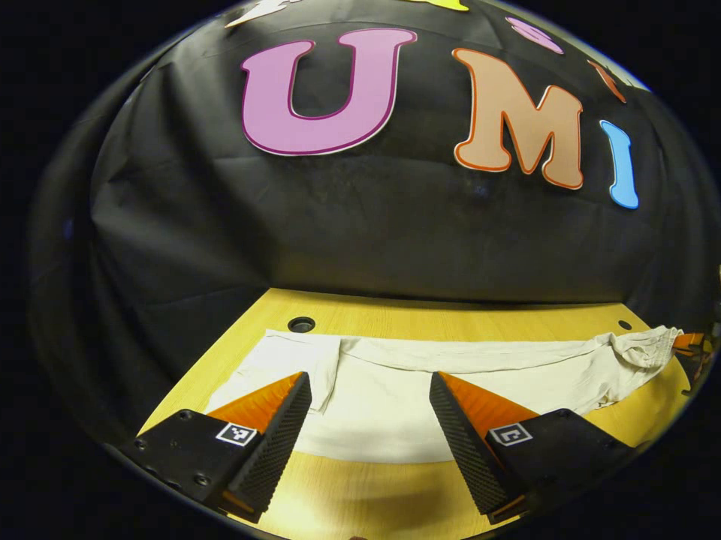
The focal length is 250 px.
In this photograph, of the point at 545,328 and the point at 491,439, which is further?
the point at 545,328

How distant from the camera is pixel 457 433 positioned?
78 millimetres

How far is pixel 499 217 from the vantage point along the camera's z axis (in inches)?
14.29

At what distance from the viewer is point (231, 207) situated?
423 mm

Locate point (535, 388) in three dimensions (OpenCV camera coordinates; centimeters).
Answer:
(26.6, 20.7, 25.2)

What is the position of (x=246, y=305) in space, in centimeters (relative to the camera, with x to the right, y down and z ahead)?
(-29.9, 10.4, 57.4)

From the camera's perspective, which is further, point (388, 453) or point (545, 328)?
point (545, 328)

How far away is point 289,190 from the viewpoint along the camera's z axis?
39.0cm

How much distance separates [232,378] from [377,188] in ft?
1.354

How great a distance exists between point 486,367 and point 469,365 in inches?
1.10

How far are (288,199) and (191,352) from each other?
514mm

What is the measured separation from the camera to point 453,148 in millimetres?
307

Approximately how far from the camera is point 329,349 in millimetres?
369

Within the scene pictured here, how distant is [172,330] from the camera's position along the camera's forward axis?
1.470 feet

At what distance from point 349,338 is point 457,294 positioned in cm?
25.1

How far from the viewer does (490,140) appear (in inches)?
11.27

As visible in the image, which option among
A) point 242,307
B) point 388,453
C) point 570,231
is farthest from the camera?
point 242,307

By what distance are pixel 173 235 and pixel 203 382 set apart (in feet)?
1.162

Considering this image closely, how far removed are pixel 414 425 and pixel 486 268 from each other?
34.7 centimetres

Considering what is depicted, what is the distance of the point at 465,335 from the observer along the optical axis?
0.402 m

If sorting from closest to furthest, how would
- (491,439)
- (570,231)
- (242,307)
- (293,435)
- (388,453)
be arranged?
(491,439), (293,435), (388,453), (570,231), (242,307)

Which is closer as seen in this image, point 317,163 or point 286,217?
point 317,163

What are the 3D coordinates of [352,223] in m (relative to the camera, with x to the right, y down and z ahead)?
(-0.014, -0.092, 0.416)
